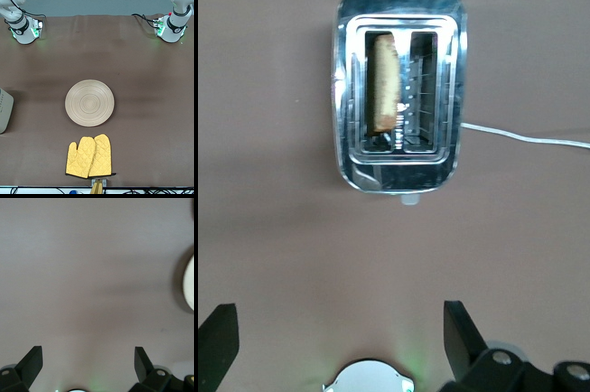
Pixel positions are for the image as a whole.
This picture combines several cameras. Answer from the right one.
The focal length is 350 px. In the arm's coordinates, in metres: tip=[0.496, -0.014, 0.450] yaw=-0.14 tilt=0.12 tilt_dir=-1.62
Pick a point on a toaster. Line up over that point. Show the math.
Toaster: pixel (398, 86)
Where the gripper would land: (350, 176)
Offset right in the image ≈ 0.059 m
Offset up in the image ≈ 0.107 m
Image right, in the arm's axes = (cos(yaw), sin(yaw)) = (cos(-0.14), sin(-0.14)) = (0.990, -0.140)
Image up, in the arm's axes = (-sin(yaw), cos(yaw)) = (0.140, 0.990)
Move = offset right × image right + offset up × image up = 0.059 × (0.990, -0.140) + 0.107 × (0.140, 0.990) = (0.073, 0.098) m
Goal = tip + move = (0.496, -0.014) + (0.073, 0.098) = (0.569, 0.084) m
Length of the move = √(0.073² + 0.098²) = 0.122 m
Lined up to begin with (within 0.02 m)? 0.122 ≥ 0.02, so no
